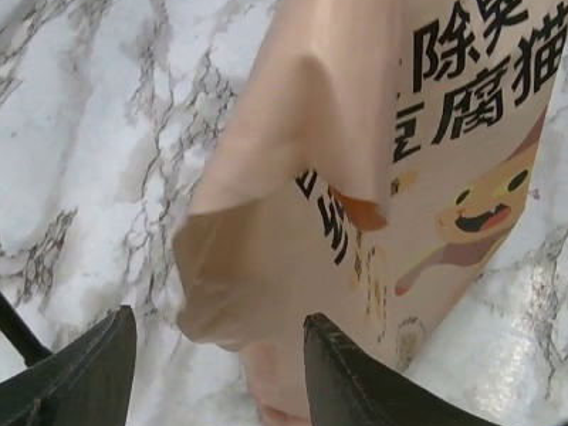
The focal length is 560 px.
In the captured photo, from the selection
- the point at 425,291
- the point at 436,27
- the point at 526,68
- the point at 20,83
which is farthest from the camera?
the point at 20,83

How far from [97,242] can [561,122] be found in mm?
319

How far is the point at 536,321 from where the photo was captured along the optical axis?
337 millimetres

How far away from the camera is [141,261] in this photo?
14.07 inches

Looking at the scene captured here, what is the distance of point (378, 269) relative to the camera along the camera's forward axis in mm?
217

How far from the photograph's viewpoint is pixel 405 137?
0.619 feet

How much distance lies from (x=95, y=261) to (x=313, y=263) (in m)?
0.233

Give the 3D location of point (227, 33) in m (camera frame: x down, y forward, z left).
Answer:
(-0.134, 0.425, 0.043)

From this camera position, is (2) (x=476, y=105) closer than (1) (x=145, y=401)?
Yes

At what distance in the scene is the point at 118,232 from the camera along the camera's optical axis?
1.201ft

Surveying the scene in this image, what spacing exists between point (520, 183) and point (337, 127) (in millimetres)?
137

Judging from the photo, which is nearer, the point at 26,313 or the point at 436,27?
the point at 436,27

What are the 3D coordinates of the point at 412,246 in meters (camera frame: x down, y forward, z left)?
(0.014, 0.233, -0.053)

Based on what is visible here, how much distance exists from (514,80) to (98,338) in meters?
0.156

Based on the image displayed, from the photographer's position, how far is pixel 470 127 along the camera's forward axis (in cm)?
19.9

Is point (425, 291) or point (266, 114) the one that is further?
point (425, 291)

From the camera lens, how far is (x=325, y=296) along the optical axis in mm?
182

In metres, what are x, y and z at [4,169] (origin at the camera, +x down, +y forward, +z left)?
(-0.031, 0.387, 0.200)

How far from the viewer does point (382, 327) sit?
23.0 cm

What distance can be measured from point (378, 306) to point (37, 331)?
0.233 meters

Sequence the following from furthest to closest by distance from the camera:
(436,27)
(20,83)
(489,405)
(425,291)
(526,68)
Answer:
(20,83), (489,405), (425,291), (526,68), (436,27)

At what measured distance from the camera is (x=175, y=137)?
0.393m

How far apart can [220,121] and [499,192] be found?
8.47 inches
